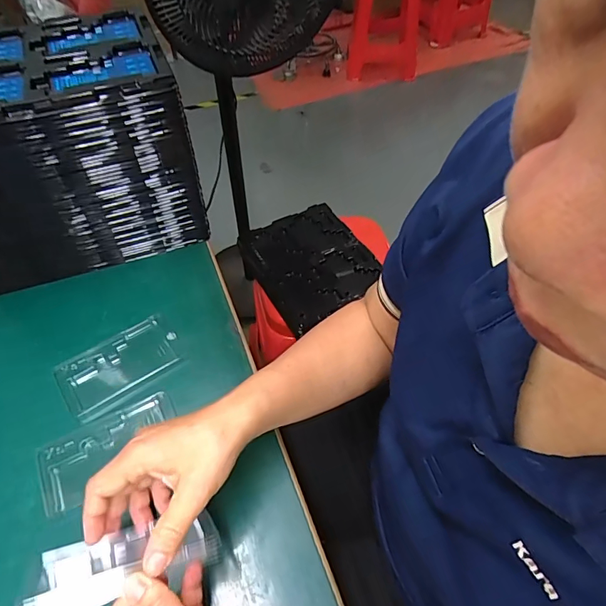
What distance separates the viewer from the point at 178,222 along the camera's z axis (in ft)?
1.817

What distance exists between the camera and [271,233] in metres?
0.913

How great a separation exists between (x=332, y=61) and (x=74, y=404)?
241.9cm

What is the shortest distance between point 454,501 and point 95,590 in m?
0.239

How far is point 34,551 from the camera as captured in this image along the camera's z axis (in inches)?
14.16

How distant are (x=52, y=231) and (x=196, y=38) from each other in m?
0.446

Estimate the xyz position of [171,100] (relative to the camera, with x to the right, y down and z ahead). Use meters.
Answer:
(-0.136, -0.209, 0.443)

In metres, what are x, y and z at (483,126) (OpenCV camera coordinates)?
(0.116, -0.114, 0.278)

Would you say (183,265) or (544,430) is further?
(183,265)

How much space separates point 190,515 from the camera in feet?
0.973

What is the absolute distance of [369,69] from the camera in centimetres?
228.2

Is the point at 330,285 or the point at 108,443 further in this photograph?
the point at 330,285

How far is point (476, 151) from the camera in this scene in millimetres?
278

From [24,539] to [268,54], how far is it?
0.808 metres

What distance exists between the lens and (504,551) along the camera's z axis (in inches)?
9.07

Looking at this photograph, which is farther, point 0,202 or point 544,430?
point 0,202

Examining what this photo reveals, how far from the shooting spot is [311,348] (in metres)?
0.407

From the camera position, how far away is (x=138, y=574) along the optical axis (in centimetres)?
28.6

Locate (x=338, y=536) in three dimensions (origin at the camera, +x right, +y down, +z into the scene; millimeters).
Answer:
(42, 277, 511)

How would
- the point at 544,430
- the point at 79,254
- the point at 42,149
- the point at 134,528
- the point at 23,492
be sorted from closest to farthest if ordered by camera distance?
the point at 544,430 < the point at 134,528 < the point at 23,492 < the point at 42,149 < the point at 79,254

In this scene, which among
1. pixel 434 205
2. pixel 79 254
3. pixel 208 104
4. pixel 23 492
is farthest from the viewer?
pixel 208 104

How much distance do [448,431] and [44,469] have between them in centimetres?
36.0

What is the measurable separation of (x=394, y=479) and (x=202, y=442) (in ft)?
0.590
